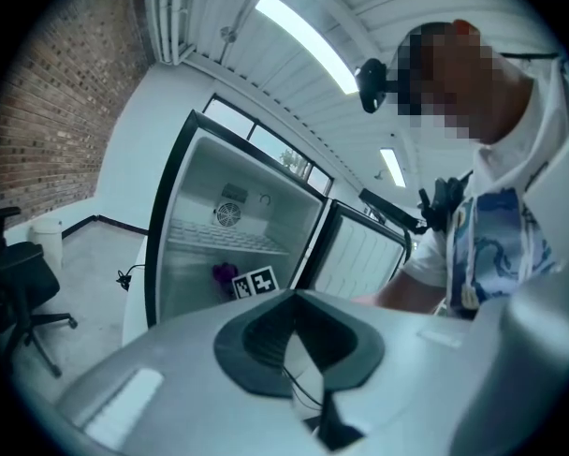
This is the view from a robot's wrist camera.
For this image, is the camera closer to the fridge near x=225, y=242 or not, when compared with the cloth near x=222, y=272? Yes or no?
Yes.
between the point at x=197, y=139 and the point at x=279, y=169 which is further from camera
The point at x=279, y=169.
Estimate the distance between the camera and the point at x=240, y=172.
40.2cm.
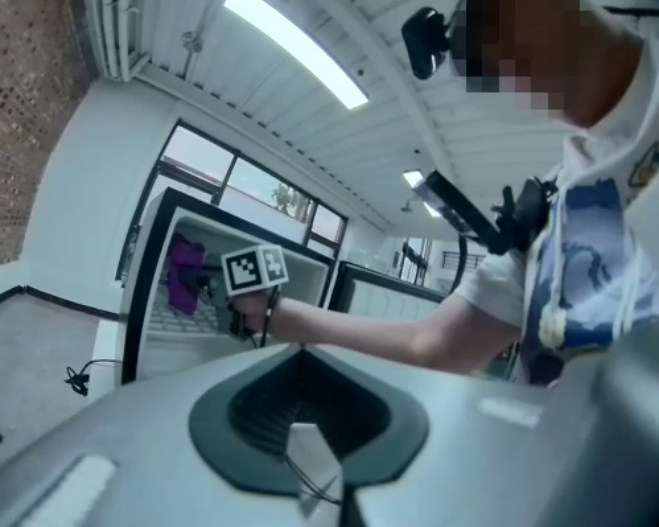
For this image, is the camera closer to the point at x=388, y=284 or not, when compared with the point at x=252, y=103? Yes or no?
Yes.
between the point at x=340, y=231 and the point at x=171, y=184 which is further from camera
The point at x=340, y=231.
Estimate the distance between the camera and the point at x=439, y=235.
374.0cm.
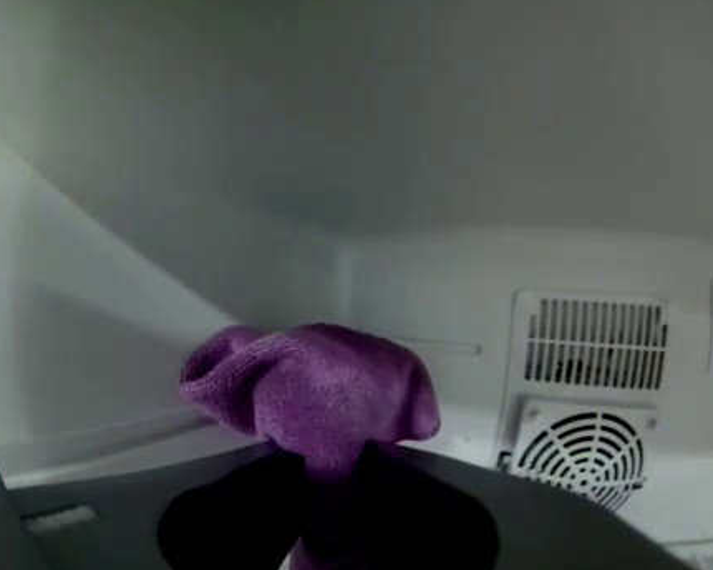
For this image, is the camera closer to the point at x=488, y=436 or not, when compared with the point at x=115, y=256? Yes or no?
No.
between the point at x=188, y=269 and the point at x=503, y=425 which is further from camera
The point at x=503, y=425.
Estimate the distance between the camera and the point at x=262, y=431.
8.2cm.
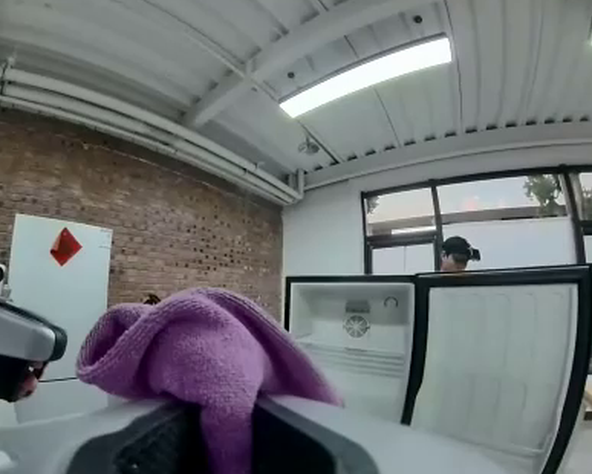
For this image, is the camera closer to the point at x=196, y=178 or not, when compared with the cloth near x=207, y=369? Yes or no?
No.
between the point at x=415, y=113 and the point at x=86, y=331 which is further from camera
The point at x=415, y=113.
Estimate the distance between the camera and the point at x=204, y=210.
222.1cm.
